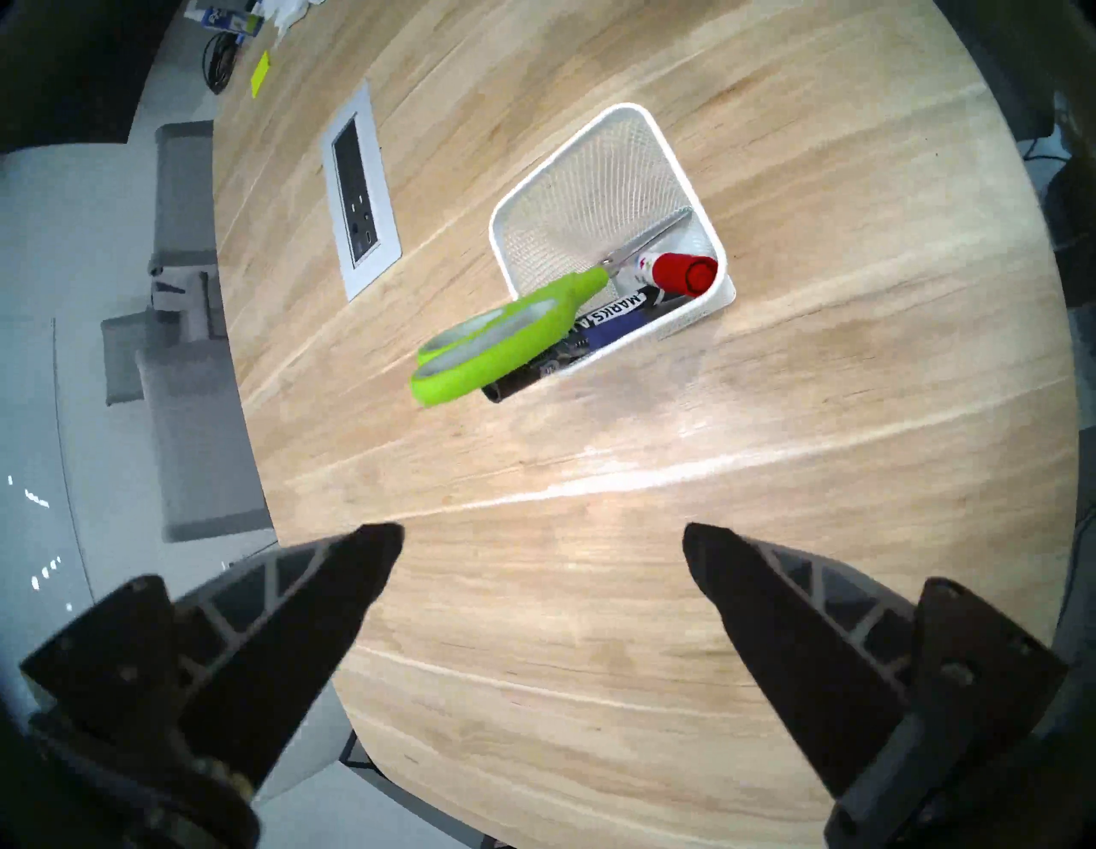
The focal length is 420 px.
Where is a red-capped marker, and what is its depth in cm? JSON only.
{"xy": [676, 273], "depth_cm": 17.3}
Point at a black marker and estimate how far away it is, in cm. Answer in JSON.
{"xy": [592, 331], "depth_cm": 19.2}
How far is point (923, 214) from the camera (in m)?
0.182
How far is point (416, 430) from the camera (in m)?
0.448
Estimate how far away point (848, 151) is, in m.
0.198
